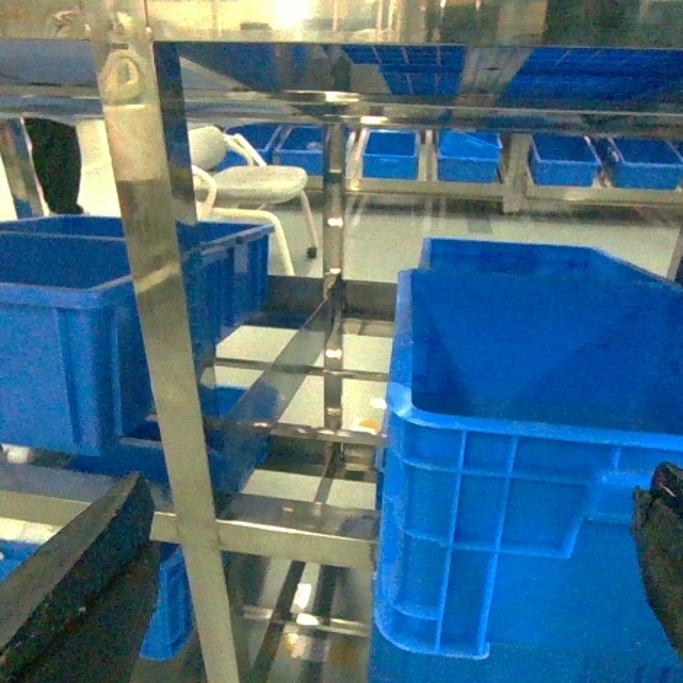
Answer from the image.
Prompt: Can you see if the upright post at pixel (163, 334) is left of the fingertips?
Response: yes

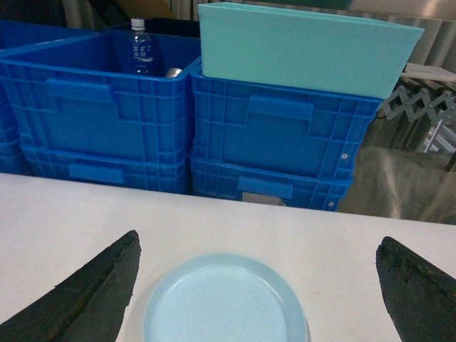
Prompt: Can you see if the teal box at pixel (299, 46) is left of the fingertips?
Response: no

